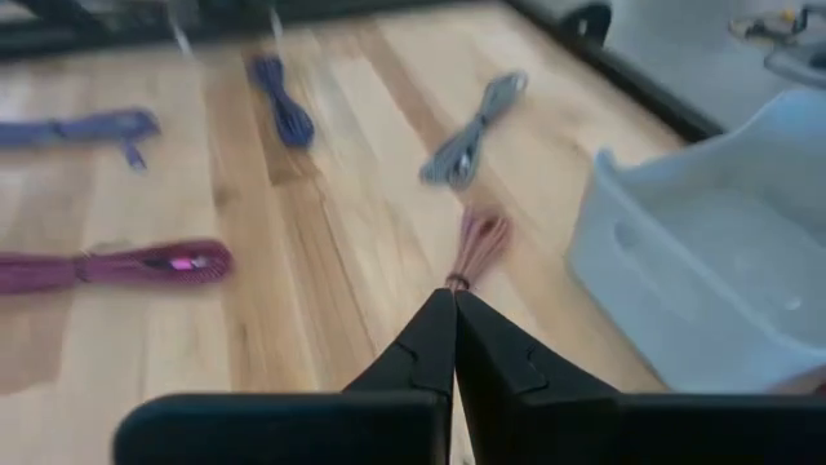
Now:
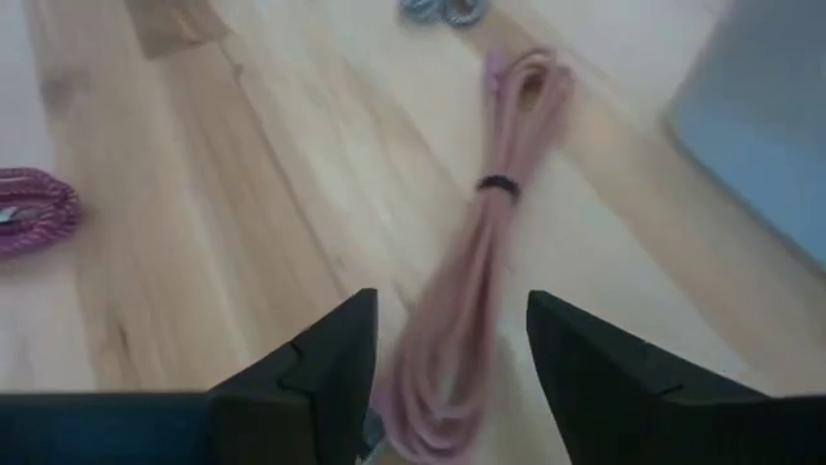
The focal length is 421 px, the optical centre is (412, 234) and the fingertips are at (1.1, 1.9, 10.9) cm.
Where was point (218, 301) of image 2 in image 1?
[298, 325]
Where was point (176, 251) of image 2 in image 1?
[277, 294]
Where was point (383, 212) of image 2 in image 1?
[394, 290]
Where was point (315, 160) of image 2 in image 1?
[359, 255]
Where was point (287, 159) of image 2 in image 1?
[344, 253]
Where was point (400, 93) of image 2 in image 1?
[413, 222]
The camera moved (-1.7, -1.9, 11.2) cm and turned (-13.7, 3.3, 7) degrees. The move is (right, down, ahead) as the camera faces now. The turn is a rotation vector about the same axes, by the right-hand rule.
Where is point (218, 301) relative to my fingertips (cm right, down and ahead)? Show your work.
Match in image 1: (298, 325)
Lens distortion: small
Without the rotation = (298, 325) rotated by (13.7, -3.3, -7) degrees = (281, 238)
Shift in x = 281 - 218 = 63 px
Pixels from centre = 281 - 412 = -131 px
Depth = (focal length · move right - pixels from centre · move ahead) / shift = (421 · (-1.7) - (-131) · 11.2) / 63 = (-715.7 - (-1467.2)) / 63 = 751.5 / 63 = 11.9 cm
Right of the camera = (x - centre x) · depth / focal length = (218 - 412) · 11.9 / 421 = -5.5 cm
Down from the camera = (y - centre y) · depth / focal length = (301 - 234) · 11.9 / 421 = 1.9 cm
Offset = (right, down, depth) - fingertips = (-5.5, 1.9, 11.9) - (1.1, 1.9, 10.9) = (-6.6, 0.0, 1.0) cm
Would closing now pinch that exact spot? no
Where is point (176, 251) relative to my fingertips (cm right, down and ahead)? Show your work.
Match in image 1: (277, 294)
Lens distortion: small
Without the rotation = (277, 294) rotated by (13.7, -3.3, -7) degrees = (253, 211)
Shift in x = 253 - 176 = 77 px
Pixels from centre = 253 - 412 = -159 px
Depth = (focal length · move right - pixels from centre · move ahead) / shift = (421 · (-1.7) - (-159) · 11.2) / 77 = (-715.7 - (-1780.8)) / 77 = 1065.1 / 77 = 13.8 cm
Right of the camera = (x - centre x) · depth / focal length = (176 - 412) · 13.8 / 421 = -7.7 cm
Down from the camera = (y - centre y) · depth / focal length = (251 - 234) · 13.8 / 421 = 0.6 cm
Offset = (right, down, depth) - fingertips = (-7.7, 0.6, 13.8) - (1.1, 1.9, 10.9) = (-8.8, -1.3, 2.9) cm
Would closing now pinch that exact spot? no
